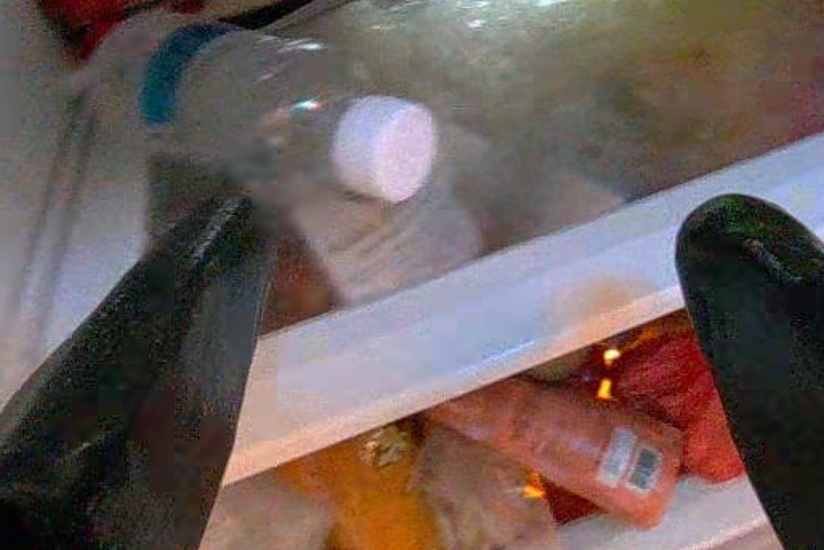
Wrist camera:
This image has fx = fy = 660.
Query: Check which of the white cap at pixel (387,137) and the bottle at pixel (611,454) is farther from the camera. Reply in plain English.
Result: Of the white cap at pixel (387,137) and the bottle at pixel (611,454), the more distant from the viewpoint is the bottle.
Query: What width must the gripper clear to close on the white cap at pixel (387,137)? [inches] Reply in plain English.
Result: The white cap at pixel (387,137) is approximately 1.1 in in width.
